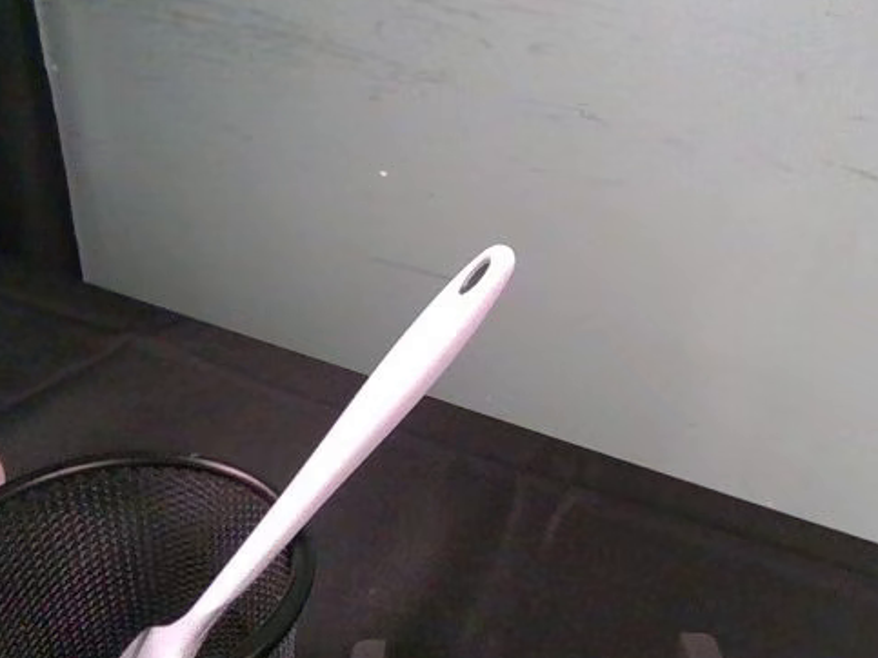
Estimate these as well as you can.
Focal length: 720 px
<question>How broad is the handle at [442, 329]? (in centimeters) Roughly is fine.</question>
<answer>The width of the handle at [442, 329] is 1 cm.</answer>
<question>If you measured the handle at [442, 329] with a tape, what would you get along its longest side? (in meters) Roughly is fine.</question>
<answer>The physical length of the handle at [442, 329] comes to roughly 0.13 m.</answer>
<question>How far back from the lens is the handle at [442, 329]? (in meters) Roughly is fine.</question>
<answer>The handle at [442, 329] has a depth from the camera of 0.18 m.</answer>
